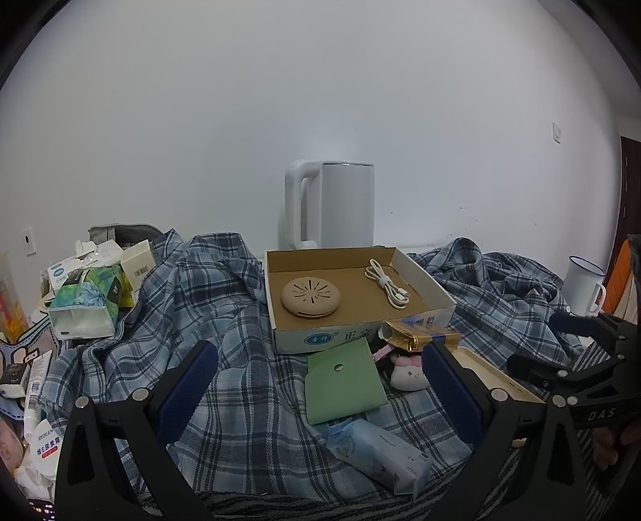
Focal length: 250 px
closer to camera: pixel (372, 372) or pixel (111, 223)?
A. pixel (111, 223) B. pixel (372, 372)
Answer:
B.
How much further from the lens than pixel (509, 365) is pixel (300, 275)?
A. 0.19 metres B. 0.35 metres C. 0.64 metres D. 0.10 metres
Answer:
A.
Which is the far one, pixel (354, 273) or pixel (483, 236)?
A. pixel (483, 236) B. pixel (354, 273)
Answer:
A.
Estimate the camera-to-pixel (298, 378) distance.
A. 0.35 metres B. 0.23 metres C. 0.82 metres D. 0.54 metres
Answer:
B.
